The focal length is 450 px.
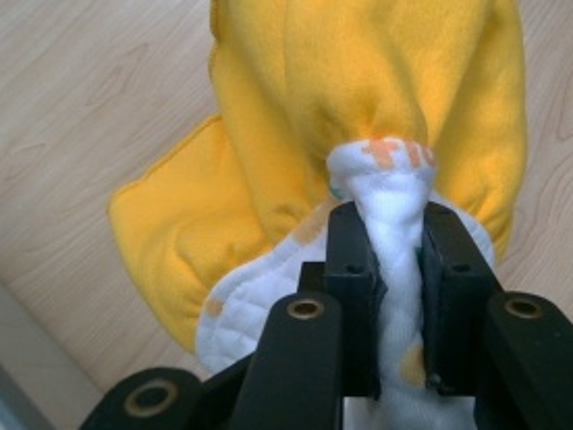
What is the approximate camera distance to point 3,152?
0.327m

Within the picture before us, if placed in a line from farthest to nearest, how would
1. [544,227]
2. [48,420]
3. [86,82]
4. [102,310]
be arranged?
[86,82], [102,310], [544,227], [48,420]

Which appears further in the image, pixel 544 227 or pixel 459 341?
pixel 544 227

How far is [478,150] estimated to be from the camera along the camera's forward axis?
0.362ft

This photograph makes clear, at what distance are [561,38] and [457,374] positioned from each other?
0.943 ft

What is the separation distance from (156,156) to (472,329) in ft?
0.857

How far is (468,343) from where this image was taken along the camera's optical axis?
0.243 feet

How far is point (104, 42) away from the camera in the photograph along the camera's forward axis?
0.344m

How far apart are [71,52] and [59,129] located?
6.4cm

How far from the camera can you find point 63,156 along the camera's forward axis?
0.316 m

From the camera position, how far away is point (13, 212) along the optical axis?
1.011 ft

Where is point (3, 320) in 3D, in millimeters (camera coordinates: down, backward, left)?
(51, -236, 136)

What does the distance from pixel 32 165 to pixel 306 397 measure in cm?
31.8

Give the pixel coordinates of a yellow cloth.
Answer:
[370, 75]

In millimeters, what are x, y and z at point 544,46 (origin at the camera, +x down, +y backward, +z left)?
(-110, -274, -169)

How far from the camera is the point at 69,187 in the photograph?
30.6 cm

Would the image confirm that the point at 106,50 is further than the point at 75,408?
Yes

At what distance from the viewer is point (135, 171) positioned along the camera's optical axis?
301 millimetres
